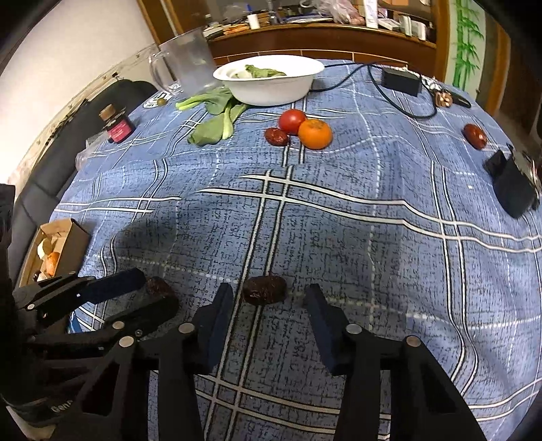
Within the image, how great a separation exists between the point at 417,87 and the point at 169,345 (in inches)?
17.14

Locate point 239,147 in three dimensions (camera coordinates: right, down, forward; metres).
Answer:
(-0.032, -0.097, 0.216)

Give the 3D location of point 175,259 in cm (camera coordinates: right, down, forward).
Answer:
(-7.6, 2.1, 15.8)

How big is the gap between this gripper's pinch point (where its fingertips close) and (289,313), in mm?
19

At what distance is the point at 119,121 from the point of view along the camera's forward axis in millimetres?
305

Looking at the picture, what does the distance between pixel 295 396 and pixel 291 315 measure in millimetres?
53

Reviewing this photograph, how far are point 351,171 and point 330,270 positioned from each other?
0.08 meters

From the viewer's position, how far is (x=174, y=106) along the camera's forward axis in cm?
34.6

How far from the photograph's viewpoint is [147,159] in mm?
242

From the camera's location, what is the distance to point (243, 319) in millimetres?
127

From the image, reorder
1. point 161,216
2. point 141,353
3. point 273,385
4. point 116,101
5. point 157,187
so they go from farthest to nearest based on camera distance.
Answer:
1. point 116,101
2. point 157,187
3. point 161,216
4. point 273,385
5. point 141,353

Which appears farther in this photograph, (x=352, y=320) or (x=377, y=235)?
(x=377, y=235)

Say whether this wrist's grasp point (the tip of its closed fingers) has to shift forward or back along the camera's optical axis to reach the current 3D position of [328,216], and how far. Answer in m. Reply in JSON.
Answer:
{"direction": "forward", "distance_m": 0.020}

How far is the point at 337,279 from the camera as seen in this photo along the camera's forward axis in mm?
127

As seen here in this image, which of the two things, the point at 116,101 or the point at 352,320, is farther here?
the point at 116,101

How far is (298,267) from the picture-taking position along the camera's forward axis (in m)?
0.14

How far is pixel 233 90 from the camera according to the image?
228 mm

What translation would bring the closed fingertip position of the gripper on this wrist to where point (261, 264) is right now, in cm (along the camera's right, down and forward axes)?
(-0.6, -1.6, 1.4)

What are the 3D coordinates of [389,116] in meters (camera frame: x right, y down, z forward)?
(0.140, -0.136, 0.183)

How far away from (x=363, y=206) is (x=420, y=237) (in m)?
0.05

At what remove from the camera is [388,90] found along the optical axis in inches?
9.39

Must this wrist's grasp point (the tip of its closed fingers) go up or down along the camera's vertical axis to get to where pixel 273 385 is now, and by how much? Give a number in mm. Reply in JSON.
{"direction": "down", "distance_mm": 55}

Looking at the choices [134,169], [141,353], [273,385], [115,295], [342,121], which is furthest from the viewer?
[134,169]

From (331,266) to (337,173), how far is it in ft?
0.25

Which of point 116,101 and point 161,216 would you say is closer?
point 161,216

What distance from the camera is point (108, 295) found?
121 millimetres

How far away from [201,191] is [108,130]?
37.3 cm
